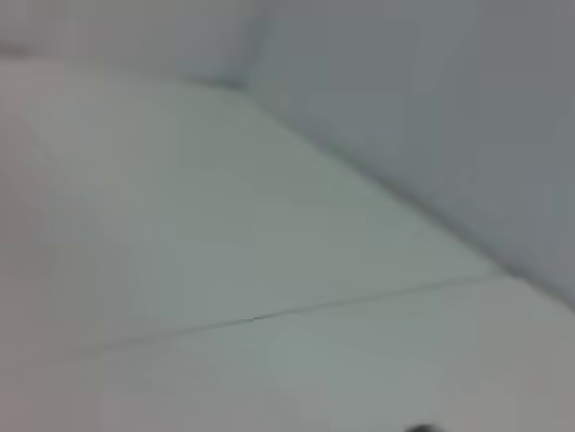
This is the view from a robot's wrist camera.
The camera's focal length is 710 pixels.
the point at 474,256 or the point at 369,144 farther away: The point at 369,144.
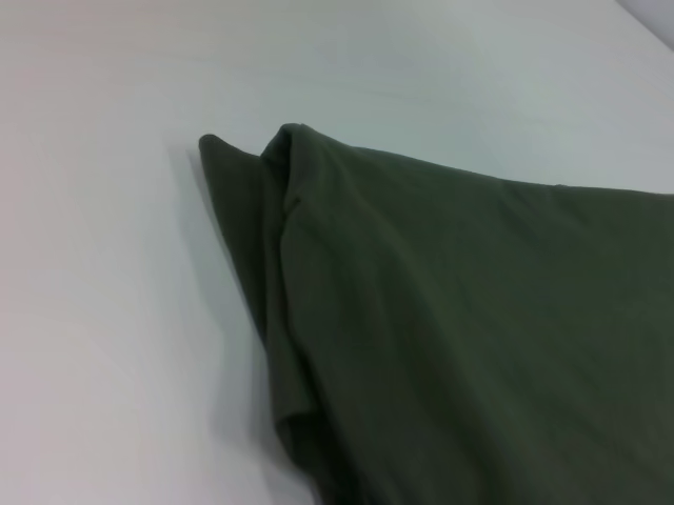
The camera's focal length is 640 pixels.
the point at 605,21 or the point at 292,371 farther away: The point at 605,21.
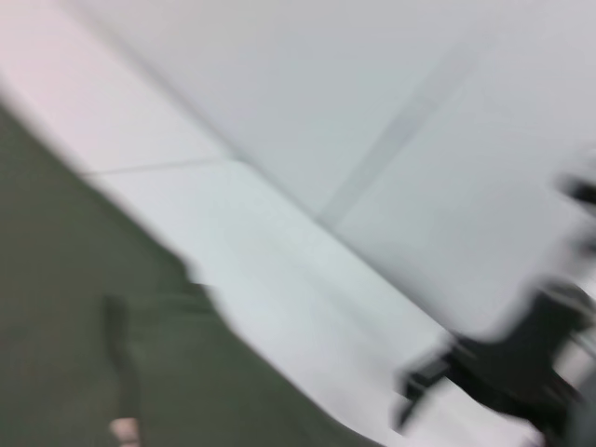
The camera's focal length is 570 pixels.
the point at 103,137 or the point at 520,287 farther away: The point at 520,287.
